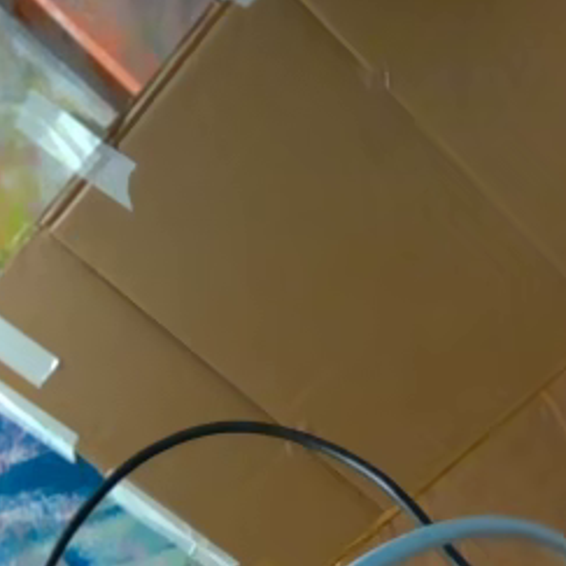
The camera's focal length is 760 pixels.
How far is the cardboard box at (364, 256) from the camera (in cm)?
92.2
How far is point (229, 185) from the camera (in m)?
0.872
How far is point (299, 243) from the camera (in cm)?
89.8
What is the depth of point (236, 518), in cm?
104.7
